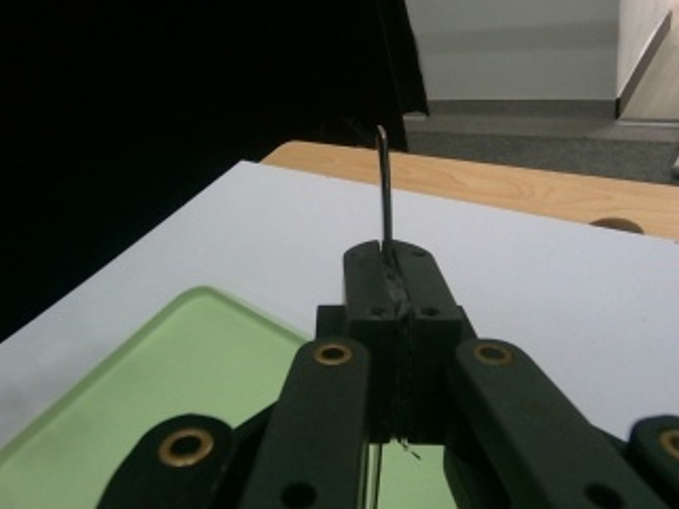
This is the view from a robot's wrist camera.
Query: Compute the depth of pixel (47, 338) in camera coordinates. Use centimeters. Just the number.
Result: 54.5
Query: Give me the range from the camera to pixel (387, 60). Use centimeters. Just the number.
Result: 138.2
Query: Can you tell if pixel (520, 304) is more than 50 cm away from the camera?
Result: No.
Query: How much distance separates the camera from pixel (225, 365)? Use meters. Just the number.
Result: 0.420
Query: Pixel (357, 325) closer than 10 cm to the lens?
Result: Yes.
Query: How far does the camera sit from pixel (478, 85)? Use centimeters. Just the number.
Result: 183.2
